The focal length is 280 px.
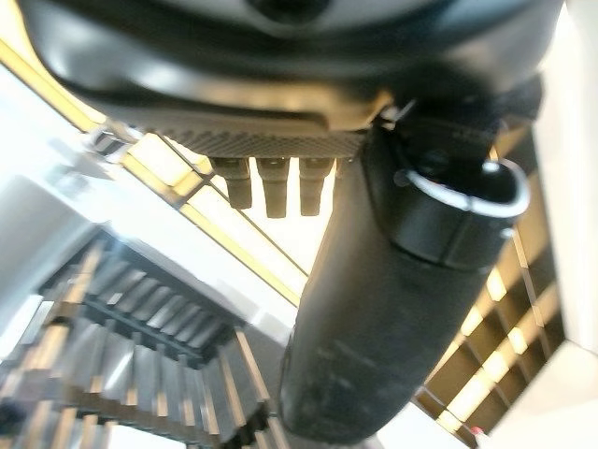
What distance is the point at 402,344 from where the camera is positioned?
6.8 centimetres

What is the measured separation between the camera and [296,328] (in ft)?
0.283

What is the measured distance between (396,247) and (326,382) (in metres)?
0.048

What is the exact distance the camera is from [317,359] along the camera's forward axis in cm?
7.9

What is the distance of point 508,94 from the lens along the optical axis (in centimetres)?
4.9

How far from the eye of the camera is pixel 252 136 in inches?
2.55

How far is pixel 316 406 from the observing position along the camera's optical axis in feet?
0.281

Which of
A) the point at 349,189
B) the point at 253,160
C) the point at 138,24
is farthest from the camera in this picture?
the point at 253,160

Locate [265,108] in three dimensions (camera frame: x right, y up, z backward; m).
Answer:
(-0.008, 0.023, -0.050)

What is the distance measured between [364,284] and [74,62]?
0.064 m

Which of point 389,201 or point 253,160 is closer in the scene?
point 389,201

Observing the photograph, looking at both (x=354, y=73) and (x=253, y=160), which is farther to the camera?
(x=253, y=160)

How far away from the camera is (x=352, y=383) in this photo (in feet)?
0.256

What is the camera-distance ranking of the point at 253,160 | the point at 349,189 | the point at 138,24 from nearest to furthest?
the point at 138,24 → the point at 349,189 → the point at 253,160

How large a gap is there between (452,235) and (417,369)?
3.9 cm

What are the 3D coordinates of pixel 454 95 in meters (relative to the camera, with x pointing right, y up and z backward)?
(0.025, 0.024, -0.048)

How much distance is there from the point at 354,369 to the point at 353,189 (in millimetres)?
47

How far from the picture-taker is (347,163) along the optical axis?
0.291 ft

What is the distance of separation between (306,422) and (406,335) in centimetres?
4.9

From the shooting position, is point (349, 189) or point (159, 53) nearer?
point (159, 53)

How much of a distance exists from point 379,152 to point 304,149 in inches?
0.93

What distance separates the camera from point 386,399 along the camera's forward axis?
0.259 ft

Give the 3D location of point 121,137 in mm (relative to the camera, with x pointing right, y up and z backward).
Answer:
(-229, 121, -343)
